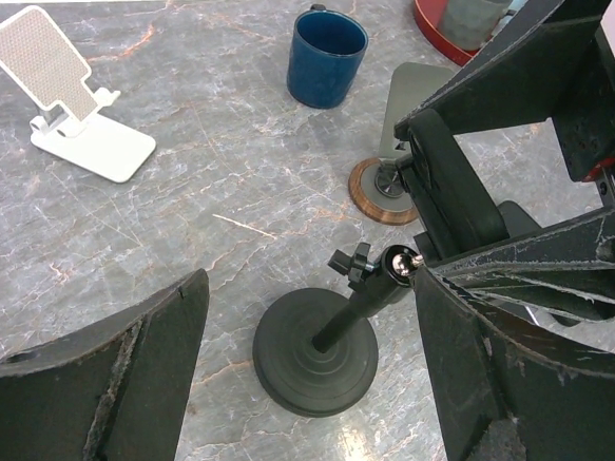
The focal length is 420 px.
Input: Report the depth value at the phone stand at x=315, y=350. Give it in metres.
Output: 0.353 meters
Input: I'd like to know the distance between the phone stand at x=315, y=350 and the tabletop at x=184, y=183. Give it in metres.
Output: 0.221 meters
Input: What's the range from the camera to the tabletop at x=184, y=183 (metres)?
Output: 0.437 meters
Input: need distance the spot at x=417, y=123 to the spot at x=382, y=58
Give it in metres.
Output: 0.486 meters
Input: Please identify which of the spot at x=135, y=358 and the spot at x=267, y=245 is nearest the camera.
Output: the spot at x=135, y=358
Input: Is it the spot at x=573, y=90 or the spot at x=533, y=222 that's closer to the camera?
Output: the spot at x=573, y=90
